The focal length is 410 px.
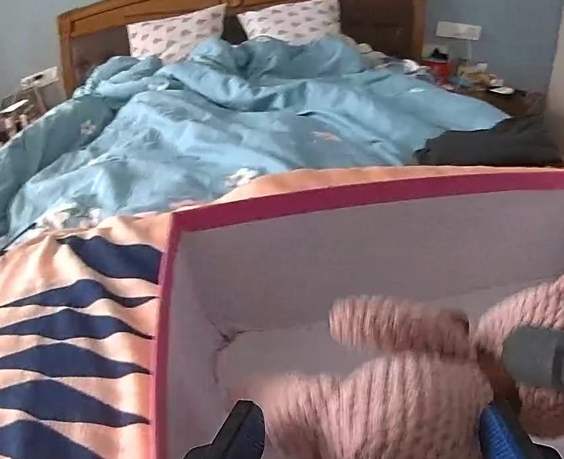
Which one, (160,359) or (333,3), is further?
(333,3)

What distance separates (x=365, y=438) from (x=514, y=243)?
0.733ft

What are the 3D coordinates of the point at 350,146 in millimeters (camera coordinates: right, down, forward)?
(138, -176, 853)

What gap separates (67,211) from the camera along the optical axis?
2.078 feet

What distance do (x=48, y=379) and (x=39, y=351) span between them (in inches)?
1.41

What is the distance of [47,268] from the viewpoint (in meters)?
0.39

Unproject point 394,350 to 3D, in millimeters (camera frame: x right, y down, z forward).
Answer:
(34, 37, 120)

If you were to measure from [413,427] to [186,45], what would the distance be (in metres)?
1.81

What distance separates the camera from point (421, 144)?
82.0cm

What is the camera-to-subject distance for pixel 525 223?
25.0 centimetres

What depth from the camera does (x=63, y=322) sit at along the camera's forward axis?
31.7 cm

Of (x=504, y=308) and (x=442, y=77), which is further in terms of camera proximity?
(x=442, y=77)

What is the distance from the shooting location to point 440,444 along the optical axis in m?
0.09

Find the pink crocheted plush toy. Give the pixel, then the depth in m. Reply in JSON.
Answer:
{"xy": [398, 433], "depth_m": 0.094}

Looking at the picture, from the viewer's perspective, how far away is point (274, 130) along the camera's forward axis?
2.857 ft

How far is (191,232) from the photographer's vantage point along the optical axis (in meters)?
0.22

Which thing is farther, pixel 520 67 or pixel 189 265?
pixel 520 67

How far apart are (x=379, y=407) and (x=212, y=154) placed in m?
0.76
